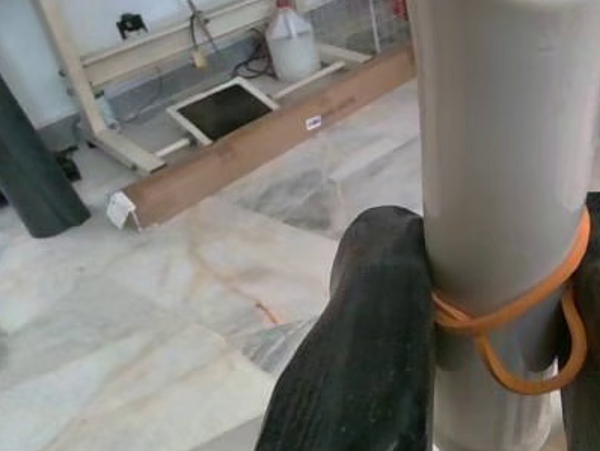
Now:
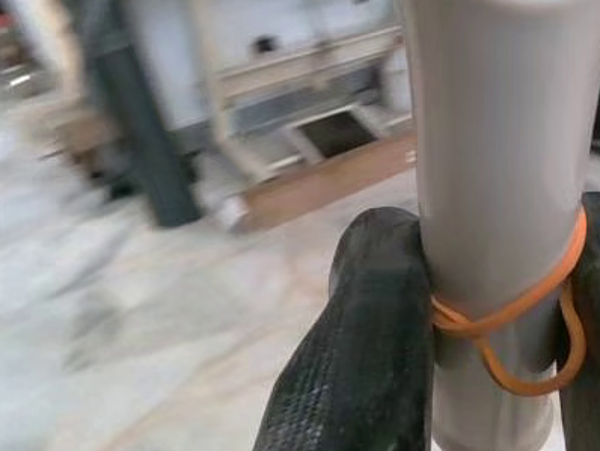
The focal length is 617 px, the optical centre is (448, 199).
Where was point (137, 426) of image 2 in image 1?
out of view
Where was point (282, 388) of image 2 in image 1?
on the gripper
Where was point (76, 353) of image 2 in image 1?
out of view
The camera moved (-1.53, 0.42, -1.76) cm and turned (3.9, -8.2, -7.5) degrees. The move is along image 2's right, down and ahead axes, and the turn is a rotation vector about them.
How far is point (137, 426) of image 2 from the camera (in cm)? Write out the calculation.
Match in image 1: out of view, so can't triangulate
Depth ≈ 103.3 cm
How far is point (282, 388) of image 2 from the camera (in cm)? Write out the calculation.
Match in image 1: it moves with the camera, so can't triangulate
Depth ≈ 7.0 cm
